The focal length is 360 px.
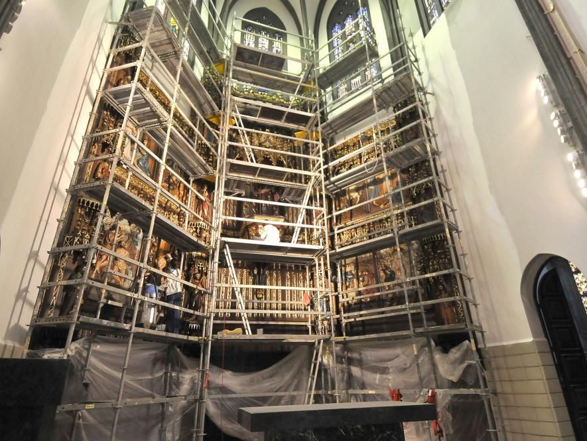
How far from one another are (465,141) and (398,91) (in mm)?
2811

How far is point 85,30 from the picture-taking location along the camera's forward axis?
682 centimetres

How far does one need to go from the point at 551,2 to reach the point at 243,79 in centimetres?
858

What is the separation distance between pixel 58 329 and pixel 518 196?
9103 mm

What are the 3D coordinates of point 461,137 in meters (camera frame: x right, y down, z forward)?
(4.21, -2.06, 9.11)

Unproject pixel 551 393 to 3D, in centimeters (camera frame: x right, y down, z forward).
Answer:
(468, 314, 666)

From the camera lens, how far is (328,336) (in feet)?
29.5

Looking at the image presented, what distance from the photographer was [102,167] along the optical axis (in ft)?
23.0

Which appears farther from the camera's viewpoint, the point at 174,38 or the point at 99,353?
the point at 174,38

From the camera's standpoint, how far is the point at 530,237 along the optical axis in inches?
288

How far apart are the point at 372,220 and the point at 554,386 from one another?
5.22m

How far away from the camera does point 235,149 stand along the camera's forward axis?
465 inches

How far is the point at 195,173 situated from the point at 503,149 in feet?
25.2

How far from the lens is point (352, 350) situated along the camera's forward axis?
369 inches

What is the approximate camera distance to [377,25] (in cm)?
1294

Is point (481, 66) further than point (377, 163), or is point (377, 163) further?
point (377, 163)

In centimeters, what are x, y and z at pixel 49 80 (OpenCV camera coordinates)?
(-406, -232, 587)

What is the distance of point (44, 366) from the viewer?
1783 mm

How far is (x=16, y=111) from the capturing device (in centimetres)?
522

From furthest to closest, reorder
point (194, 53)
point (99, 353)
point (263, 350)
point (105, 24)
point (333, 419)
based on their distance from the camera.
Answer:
point (194, 53), point (263, 350), point (105, 24), point (99, 353), point (333, 419)

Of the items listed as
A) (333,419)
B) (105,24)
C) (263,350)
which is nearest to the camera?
(333,419)

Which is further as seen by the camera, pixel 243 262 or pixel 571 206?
pixel 243 262

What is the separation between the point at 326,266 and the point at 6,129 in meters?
8.23
